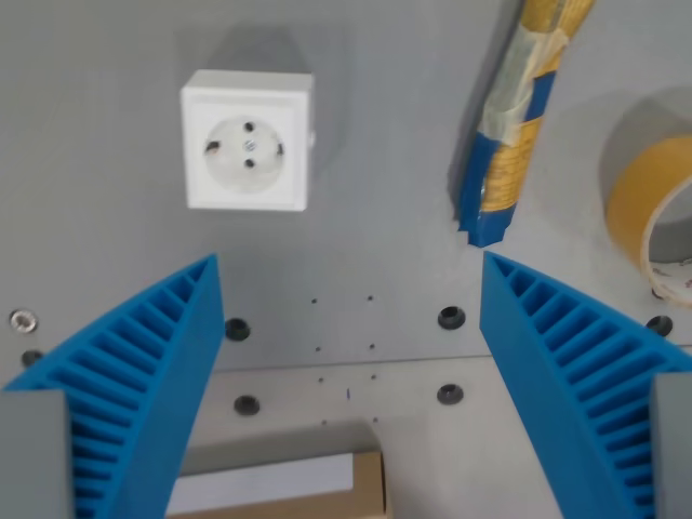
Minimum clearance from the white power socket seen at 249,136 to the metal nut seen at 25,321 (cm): 15
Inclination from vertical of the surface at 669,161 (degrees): 2
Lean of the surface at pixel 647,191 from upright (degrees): 0
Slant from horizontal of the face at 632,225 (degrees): 89
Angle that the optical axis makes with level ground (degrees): 65
